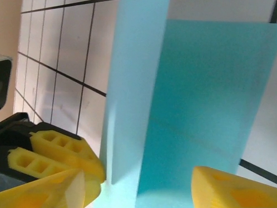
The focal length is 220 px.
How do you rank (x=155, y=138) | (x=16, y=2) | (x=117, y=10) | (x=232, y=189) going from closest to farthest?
(x=232, y=189) < (x=155, y=138) < (x=117, y=10) < (x=16, y=2)

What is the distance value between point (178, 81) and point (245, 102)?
49mm

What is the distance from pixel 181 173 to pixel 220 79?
0.229 ft

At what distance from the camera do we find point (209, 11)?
0.455 ft

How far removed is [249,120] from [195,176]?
0.175 ft

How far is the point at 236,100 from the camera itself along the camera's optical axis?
126 millimetres

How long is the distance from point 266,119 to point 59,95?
293 mm

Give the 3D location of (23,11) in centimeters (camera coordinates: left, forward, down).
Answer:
(28.8, 53.2, -23.2)

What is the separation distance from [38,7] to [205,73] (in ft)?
1.370

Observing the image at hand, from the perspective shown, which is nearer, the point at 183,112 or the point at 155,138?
the point at 183,112

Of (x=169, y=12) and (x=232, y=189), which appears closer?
(x=232, y=189)

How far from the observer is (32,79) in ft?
1.498

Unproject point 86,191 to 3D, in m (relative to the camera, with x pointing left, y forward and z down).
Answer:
(0.034, 0.143, 0.057)

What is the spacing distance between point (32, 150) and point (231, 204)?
5.77 inches

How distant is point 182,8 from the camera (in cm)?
15.4

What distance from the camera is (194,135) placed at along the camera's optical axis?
0.148 m

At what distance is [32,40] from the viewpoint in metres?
0.464

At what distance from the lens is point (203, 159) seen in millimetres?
142

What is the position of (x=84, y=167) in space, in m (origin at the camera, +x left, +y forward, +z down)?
(0.039, 0.159, 0.046)

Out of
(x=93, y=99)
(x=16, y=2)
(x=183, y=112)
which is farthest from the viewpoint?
(x=16, y=2)

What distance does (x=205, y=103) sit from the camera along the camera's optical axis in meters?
0.141

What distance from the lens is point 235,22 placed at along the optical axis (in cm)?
12.6

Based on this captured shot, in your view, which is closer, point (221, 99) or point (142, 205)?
point (221, 99)
